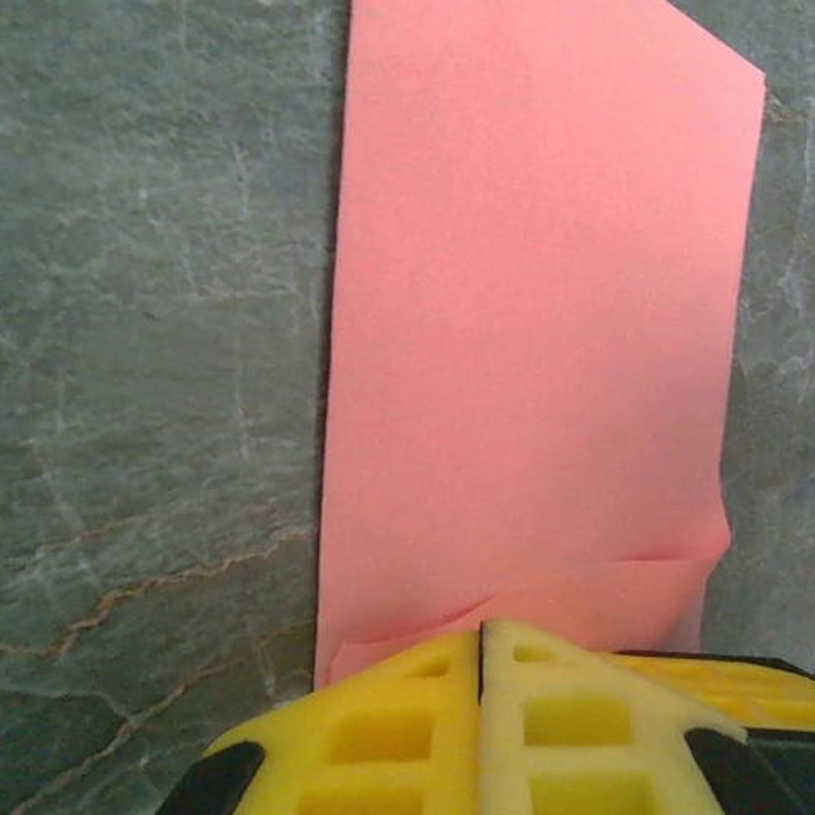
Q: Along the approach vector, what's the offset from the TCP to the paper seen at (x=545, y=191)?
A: 4.5 cm
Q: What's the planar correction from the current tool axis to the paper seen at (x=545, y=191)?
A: right: 0.8 cm, up: 5.7 cm
